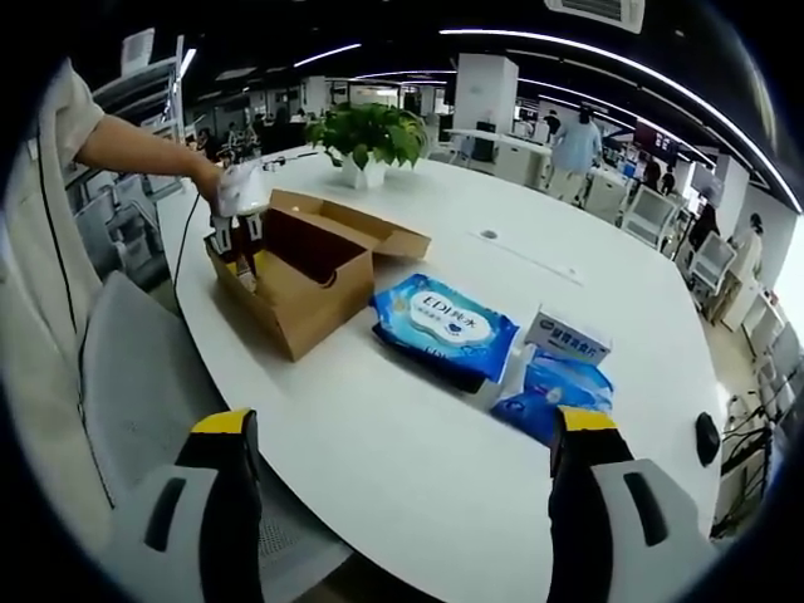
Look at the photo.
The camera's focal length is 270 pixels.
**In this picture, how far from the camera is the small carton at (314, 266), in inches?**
17.4

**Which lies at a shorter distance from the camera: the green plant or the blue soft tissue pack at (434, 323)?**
blue soft tissue pack

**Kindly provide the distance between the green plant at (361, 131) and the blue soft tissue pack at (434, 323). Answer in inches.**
24.3

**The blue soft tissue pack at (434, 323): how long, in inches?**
6.9

